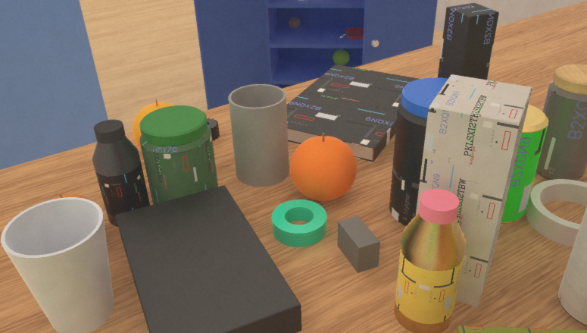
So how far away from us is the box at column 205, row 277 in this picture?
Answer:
19.1 inches
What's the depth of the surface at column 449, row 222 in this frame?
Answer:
16.2 inches
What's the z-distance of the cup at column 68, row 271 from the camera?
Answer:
16.8 inches
